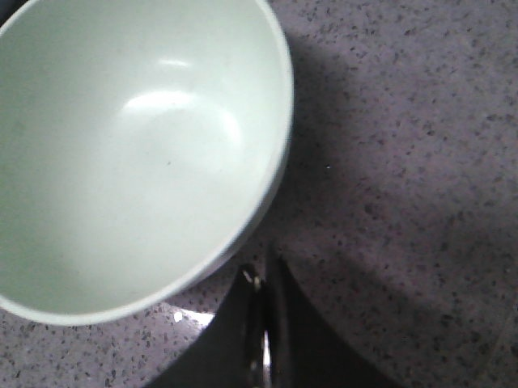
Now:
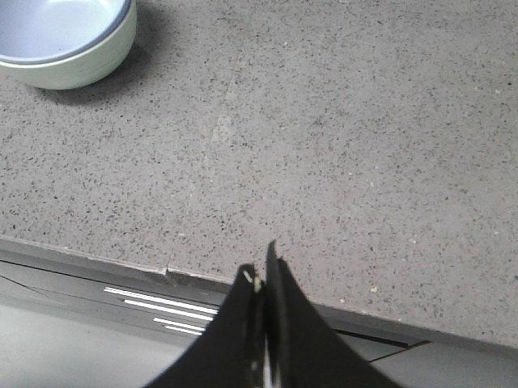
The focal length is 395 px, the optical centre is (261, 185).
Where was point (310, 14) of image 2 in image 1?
out of view
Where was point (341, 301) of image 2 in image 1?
out of view
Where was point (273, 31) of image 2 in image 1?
out of view
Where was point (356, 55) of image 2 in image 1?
out of view
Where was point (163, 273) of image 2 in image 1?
out of view
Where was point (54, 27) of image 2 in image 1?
[129, 88]
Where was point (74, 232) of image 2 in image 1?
out of view
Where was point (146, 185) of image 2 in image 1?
out of view
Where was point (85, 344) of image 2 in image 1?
hidden
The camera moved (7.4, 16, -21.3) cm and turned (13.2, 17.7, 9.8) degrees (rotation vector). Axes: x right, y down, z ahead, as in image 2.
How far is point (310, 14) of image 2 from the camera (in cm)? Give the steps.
Match in image 1: out of view, so can't triangulate
Depth ≈ 37.8 cm
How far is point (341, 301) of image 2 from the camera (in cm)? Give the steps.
Match in image 1: out of view, so can't triangulate
Depth ≈ 25.3 cm
